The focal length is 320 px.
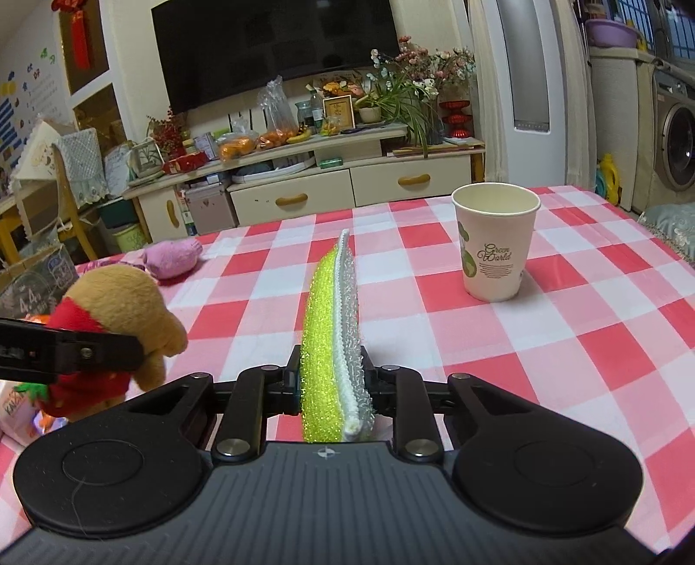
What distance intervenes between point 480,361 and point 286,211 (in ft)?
4.089

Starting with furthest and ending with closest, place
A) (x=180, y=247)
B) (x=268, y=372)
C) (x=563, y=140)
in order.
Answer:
(x=563, y=140) → (x=180, y=247) → (x=268, y=372)

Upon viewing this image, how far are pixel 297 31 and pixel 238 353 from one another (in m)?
1.494

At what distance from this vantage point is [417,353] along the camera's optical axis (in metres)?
0.206

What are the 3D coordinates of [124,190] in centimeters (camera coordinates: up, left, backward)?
(46.8, 114.0, -149.6)

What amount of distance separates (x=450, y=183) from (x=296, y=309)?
3.925 feet

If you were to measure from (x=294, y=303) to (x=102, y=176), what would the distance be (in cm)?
182.6

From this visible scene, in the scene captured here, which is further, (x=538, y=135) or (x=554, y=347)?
(x=538, y=135)

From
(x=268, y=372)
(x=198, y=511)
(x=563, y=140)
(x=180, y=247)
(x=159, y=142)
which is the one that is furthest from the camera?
(x=159, y=142)

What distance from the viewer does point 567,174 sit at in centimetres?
101.7

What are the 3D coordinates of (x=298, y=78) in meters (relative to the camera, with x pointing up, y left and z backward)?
(0.918, 0.144, -1.313)

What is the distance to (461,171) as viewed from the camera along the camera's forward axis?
1231 millimetres

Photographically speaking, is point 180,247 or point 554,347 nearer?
point 554,347

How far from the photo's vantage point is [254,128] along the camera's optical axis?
147.0 cm

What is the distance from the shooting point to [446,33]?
3.793 feet

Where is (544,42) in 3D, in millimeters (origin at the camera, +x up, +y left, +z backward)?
(866, -806, -758)

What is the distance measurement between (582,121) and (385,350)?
4.340ft

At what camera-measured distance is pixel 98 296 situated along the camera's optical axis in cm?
13.2

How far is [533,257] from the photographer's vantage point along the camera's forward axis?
26.9 cm

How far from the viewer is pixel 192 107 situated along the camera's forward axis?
137.0 cm

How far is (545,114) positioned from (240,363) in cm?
133.8

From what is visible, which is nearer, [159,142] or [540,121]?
[540,121]

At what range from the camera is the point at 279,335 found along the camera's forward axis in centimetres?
25.1
